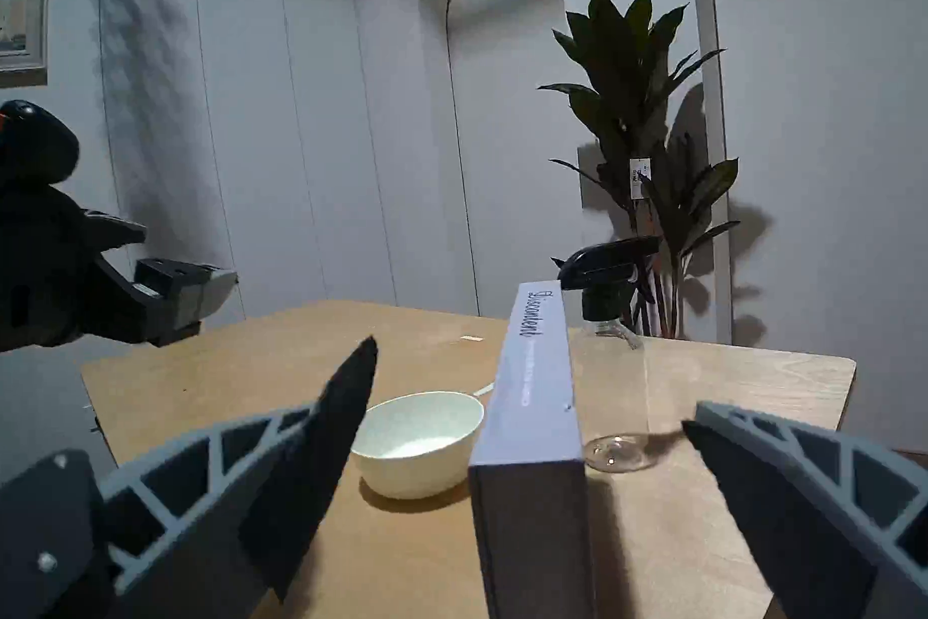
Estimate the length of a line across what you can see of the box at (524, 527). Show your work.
Physical size ≈ 3.1 cm
Edges: (475, 531), (588, 523)
Size in the image = √((588 - 475)² + (531 - 523)²) = 113 px
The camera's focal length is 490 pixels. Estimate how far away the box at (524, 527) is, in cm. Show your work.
Distance from the camera = focal length · physical size / size in the image = 490 · 3.1 / 113 = 13.4 cm
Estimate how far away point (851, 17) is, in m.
1.376
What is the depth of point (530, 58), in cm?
211.8
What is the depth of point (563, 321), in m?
0.250
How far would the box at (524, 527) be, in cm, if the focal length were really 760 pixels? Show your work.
Distance from the camera = focal length · physical size / size in the image = 760 · 3.1 / 113 = 20.8 cm
